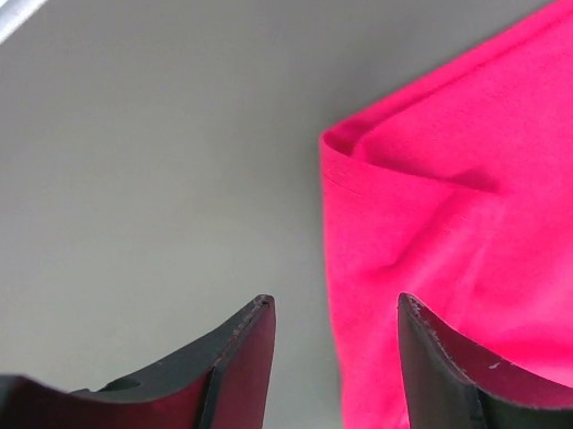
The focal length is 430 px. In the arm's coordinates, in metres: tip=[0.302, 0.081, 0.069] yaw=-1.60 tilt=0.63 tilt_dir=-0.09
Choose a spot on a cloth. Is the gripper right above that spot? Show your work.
Cloth: pixel (503, 192)
Spot straight below the gripper: (331, 266)
Error right in the picture ≈ 0.077 m
Error up in the picture ≈ 0.033 m
Picture right, in the arm's axes = (cos(yaw), sin(yaw)) = (cos(-1.60), sin(-1.60)) = (-0.029, -1.000)
Picture up, in the arm's axes = (-sin(yaw), cos(yaw)) = (1.000, -0.029)
Move = error right · picture right + error up · picture up = 0.077 · (-0.029, -1.000) + 0.033 · (1.000, -0.029) = (0.031, -0.078) m
Goal = tip + move = (0.302, 0.081) + (0.031, -0.078) = (0.333, 0.003) m
Length of the move = √(0.031² + (-0.078)²) = 0.084 m
Lined up (within 0.02 m)? 0.084 ≥ 0.02, so no
